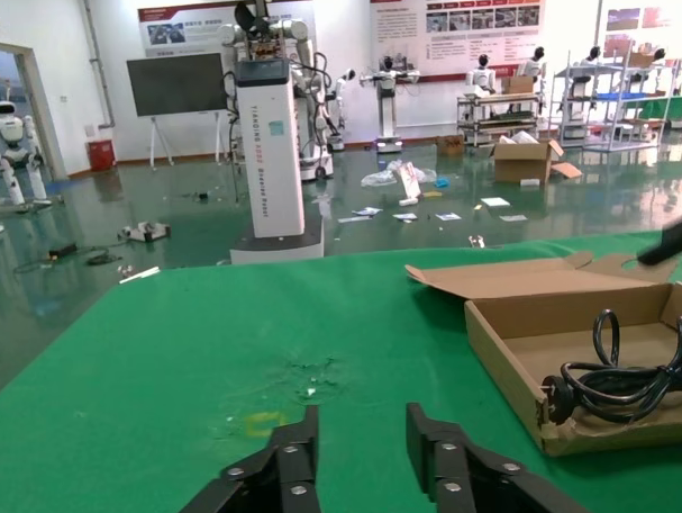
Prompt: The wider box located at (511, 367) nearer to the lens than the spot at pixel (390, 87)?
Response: yep

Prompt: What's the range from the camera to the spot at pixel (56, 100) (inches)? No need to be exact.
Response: 222 in

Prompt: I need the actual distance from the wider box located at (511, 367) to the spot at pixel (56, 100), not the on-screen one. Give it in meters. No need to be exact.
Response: 6.86 m

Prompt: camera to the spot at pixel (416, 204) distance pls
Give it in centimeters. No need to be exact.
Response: 390 cm

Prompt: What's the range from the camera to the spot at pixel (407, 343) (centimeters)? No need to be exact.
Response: 55 cm

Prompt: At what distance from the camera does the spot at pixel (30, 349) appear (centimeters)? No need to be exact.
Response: 218 cm

